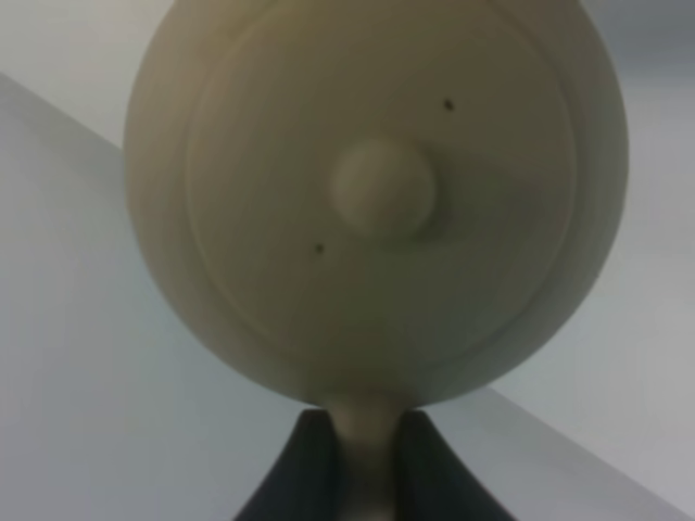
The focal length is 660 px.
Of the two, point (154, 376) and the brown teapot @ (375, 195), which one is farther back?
Point (154, 376).
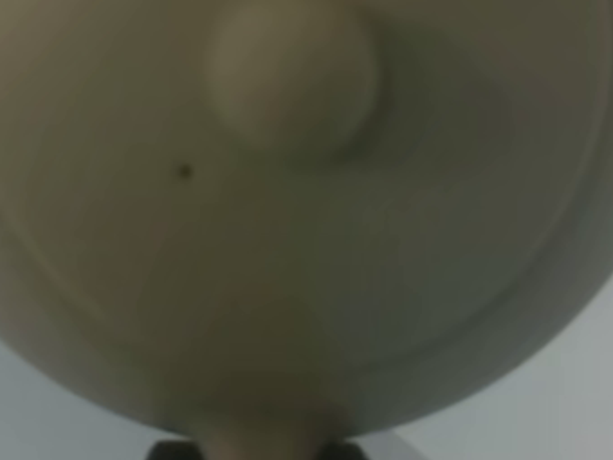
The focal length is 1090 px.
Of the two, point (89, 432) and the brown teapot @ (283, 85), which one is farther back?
Point (89, 432).
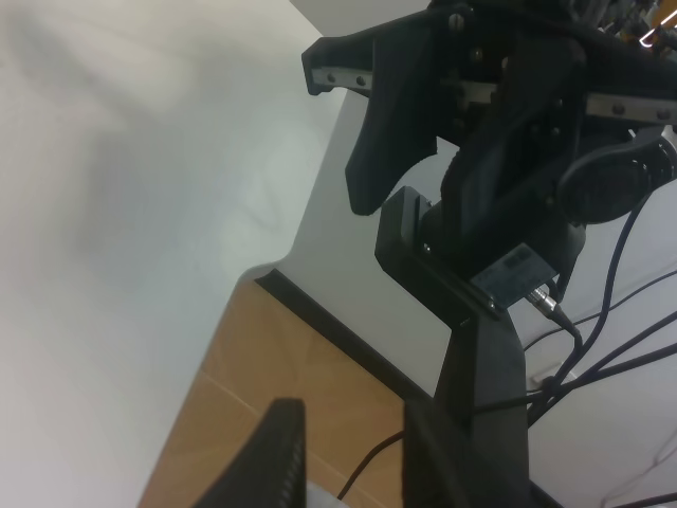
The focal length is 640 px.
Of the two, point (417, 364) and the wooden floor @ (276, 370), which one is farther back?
Point (417, 364).
